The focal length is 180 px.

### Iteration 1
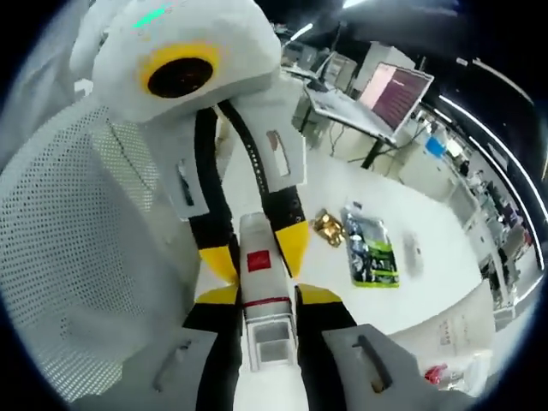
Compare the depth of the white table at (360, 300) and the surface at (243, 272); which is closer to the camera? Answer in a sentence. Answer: I'd say the surface at (243, 272).
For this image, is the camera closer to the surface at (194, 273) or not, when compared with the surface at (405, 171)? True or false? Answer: True.
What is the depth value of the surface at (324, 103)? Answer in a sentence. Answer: It's roughly 44.2 centimeters from the lens.
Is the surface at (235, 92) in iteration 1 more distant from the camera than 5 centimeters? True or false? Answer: True.
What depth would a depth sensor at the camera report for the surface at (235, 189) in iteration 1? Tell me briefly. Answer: Around 30.6 centimeters.

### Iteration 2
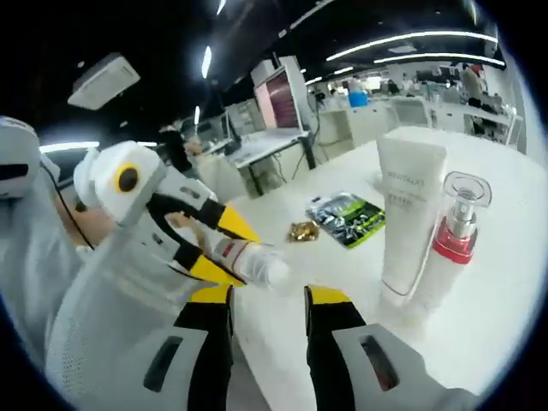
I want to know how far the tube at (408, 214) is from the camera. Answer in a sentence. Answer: The camera is 11.0 centimeters from the tube at (408, 214).
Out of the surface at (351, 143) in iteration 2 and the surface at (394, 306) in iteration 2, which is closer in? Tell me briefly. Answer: Looks like the surface at (394, 306) in iteration 2.
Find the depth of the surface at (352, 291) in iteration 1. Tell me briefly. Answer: 22.9 centimeters, roughly.
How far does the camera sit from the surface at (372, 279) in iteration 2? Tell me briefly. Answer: Around 20.9 centimeters.
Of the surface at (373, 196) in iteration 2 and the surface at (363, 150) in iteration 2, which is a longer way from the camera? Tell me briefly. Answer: the surface at (363, 150) in iteration 2
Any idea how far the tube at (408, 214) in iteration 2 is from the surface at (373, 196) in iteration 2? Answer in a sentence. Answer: My estimate is 28.9 centimeters.
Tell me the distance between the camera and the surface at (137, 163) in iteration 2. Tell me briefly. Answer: Somewhere near 12.7 centimeters.
